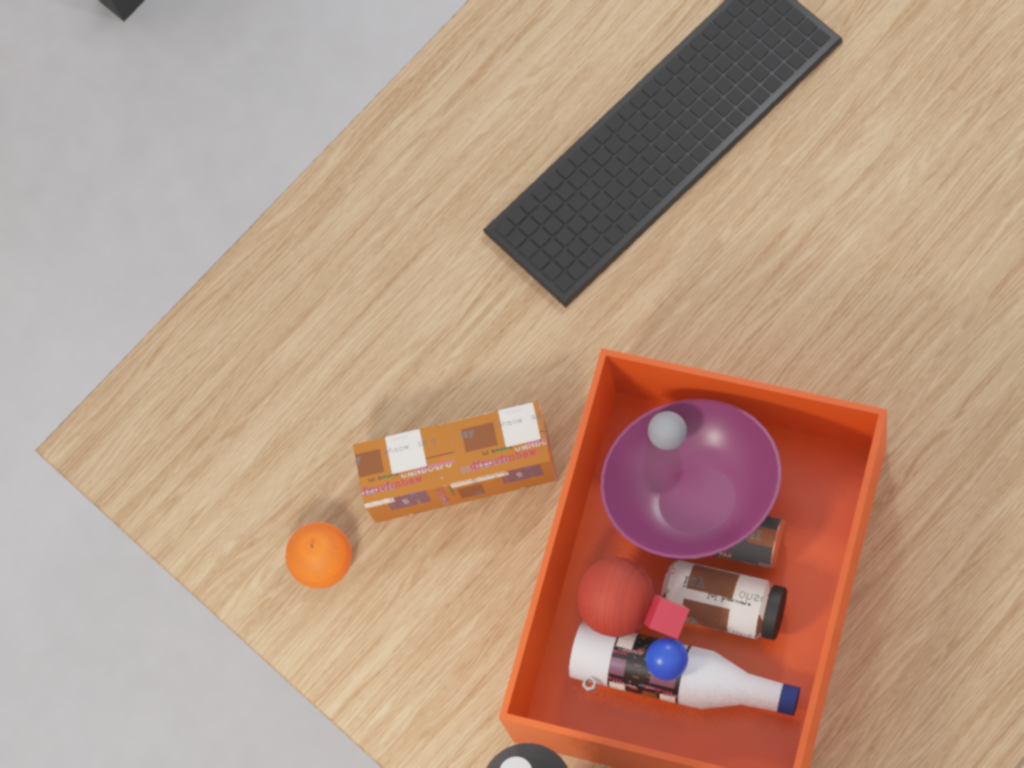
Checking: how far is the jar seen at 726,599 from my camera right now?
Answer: 2.67 meters
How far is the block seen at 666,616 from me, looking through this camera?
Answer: 2.62 meters
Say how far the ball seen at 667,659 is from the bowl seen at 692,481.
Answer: 0.21 meters
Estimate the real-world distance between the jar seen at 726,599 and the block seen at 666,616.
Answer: 0.08 meters
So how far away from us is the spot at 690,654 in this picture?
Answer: 2.66 meters
